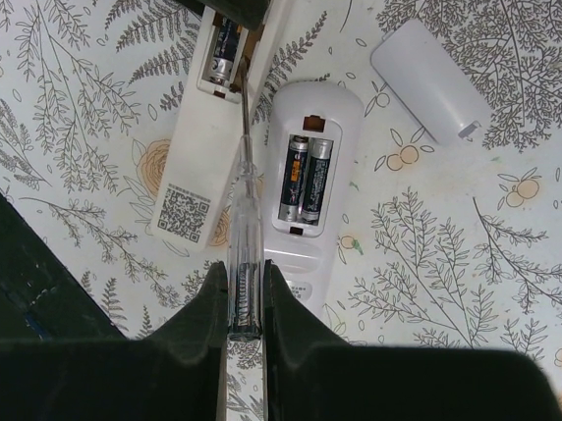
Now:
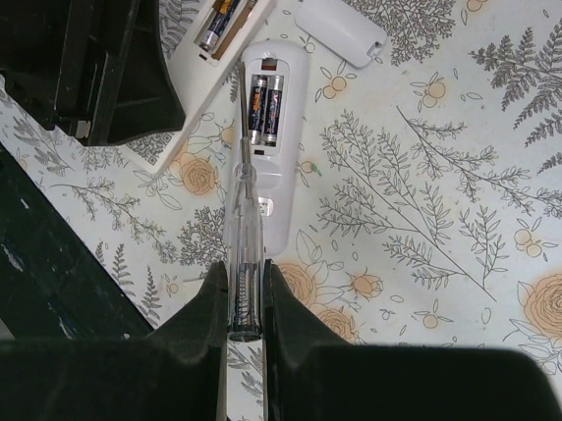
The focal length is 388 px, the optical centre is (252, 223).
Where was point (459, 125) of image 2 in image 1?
[539, 233]
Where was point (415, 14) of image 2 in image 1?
[533, 87]
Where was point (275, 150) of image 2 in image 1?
[317, 230]
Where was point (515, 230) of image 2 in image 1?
[559, 347]
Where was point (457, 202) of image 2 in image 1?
[508, 310]
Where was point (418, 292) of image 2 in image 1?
hidden
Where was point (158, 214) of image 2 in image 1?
[159, 256]
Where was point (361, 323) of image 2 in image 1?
hidden
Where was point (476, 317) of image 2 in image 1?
hidden
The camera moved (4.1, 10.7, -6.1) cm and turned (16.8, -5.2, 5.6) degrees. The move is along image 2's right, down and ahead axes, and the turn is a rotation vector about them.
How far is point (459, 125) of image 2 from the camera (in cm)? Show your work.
Match in image 1: (539, 233)
Lens distortion: small
Without the rotation = (539, 233) rotated by (-16.8, 5.2, -5.6) degrees = (618, 322)
Shift in y = 322 - 125 = 197 px
Pixels from centre = 322 - 223 = 99 px
Depth = (focal length * move down - pixels from centre * move ahead) / shift = (388 * 10.7 - 99 * (-6.1)) / 197 = (4151.6 - (-603.9)) / 197 = 4755.5 / 197 = 24.1 cm
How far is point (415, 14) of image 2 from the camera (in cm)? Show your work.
Match in image 1: (533, 87)
Lens distortion: small
Without the rotation = (533, 87) rotated by (-16.8, 5.2, -5.6) degrees = (559, 173)
Shift in y = 173 - 14 = 159 px
Pixels from centre = 173 - 223 = -50 px
Depth = (focal length * move down - pixels from centre * move ahead) / shift = (388 * 10.7 - (-50) * (-6.1)) / 159 = (4151.6 - 305) / 159 = 3846.6 / 159 = 24.2 cm
